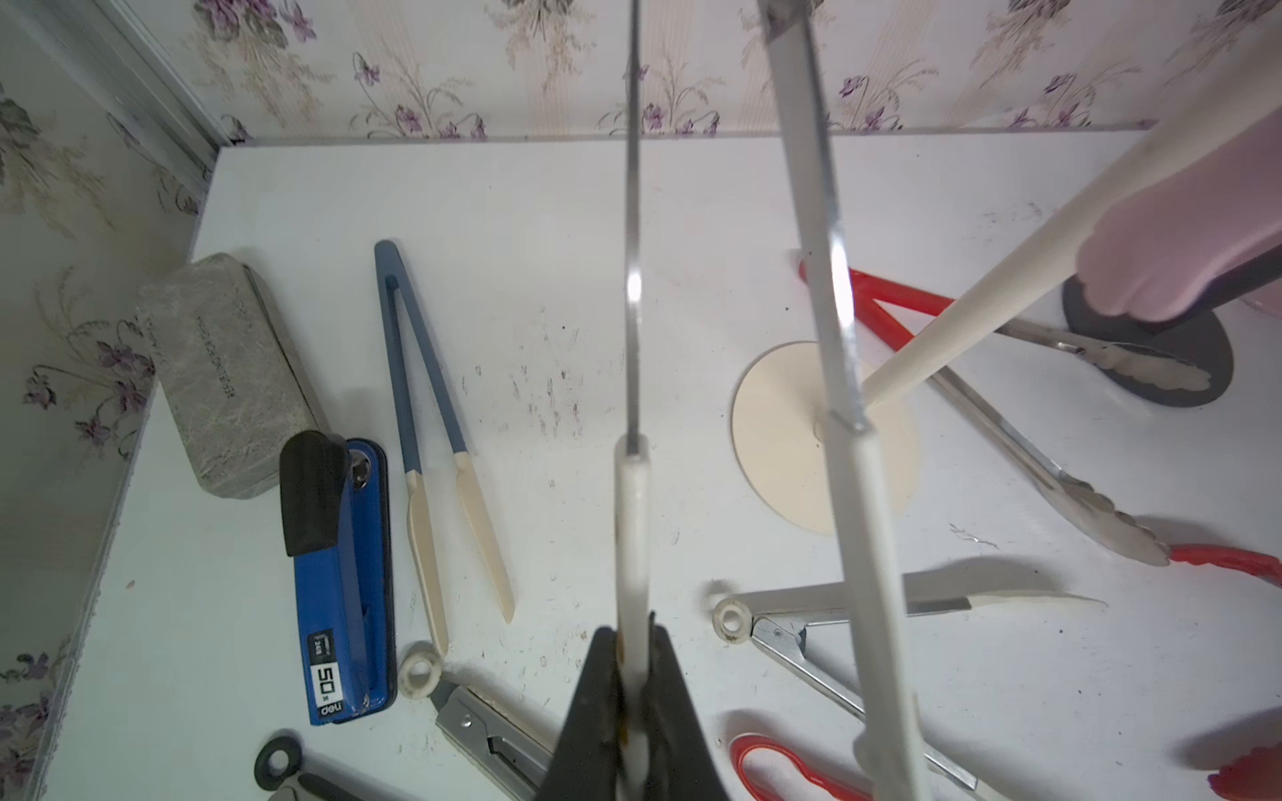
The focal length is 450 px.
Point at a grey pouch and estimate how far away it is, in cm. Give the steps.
Pixel: (238, 390)
Opposite edges: (186, 266), (274, 484)
Apparent size = √((274 - 186)² + (484 - 266)²) = 235 px
Real size ≈ 16.4 cm
Distance from the camera = focal length × real size / apparent size = 450 × 16.4 / 235 = 31.4 cm
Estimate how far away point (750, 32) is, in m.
0.391
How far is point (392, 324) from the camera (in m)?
0.332
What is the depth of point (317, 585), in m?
0.237
